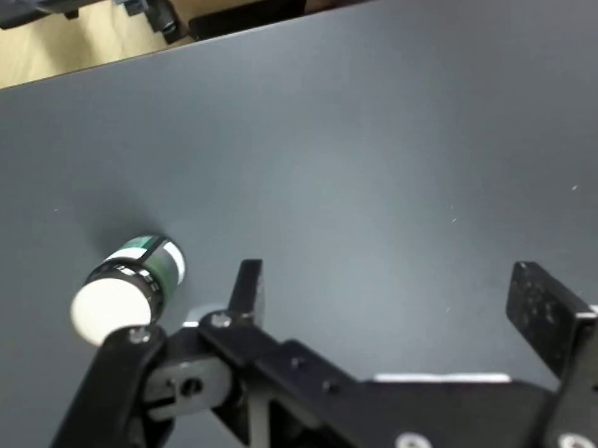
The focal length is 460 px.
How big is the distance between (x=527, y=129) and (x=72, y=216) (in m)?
0.444

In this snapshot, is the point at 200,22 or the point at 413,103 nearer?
the point at 413,103

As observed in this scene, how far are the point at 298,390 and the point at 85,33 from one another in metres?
1.282

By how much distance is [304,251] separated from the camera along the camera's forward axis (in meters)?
0.458

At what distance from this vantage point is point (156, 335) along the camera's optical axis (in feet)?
0.355

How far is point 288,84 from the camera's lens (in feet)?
1.374

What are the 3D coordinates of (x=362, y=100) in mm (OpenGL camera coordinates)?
(59, 115, -425)

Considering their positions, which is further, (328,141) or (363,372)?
(363,372)

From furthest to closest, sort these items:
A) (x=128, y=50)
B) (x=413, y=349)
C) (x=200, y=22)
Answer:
(x=128, y=50), (x=200, y=22), (x=413, y=349)

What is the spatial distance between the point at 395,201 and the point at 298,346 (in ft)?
1.205

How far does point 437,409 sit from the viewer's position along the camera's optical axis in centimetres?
8.7

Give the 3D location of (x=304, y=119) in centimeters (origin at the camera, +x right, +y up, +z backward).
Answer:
(0.6, 9.7, -42.7)

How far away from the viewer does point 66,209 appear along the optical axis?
1.434 ft

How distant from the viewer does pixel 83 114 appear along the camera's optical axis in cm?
41.7

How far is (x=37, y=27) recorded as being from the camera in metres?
1.131

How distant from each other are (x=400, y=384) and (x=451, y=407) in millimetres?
11

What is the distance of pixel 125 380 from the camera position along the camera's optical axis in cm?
9.2

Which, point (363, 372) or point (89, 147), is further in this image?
point (363, 372)

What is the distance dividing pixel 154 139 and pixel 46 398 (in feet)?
0.985

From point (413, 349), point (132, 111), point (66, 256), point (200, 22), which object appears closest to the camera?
point (132, 111)

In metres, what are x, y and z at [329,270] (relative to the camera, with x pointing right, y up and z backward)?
(0.031, -0.047, -0.464)

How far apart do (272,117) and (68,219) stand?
0.218 metres

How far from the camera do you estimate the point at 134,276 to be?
0.346m
